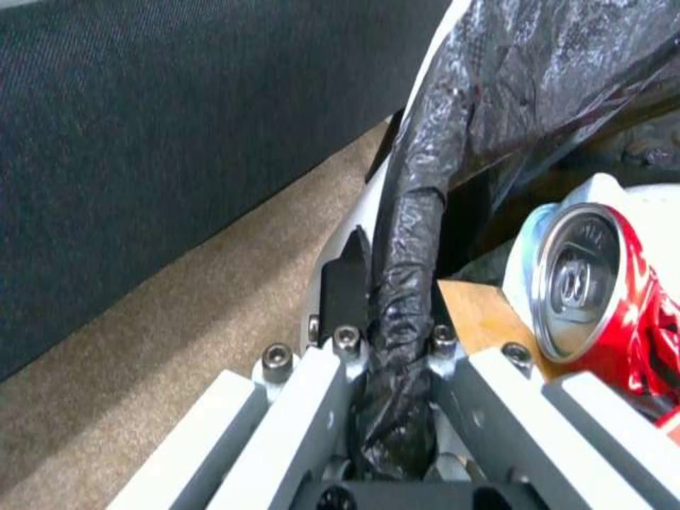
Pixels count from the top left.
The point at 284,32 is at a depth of 174 mm.
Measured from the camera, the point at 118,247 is 183 mm away.
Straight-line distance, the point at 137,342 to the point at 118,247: 244 mm.
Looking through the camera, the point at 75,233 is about 157 mm away.
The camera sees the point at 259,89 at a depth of 186 mm.
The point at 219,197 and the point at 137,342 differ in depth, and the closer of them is the point at 219,197.
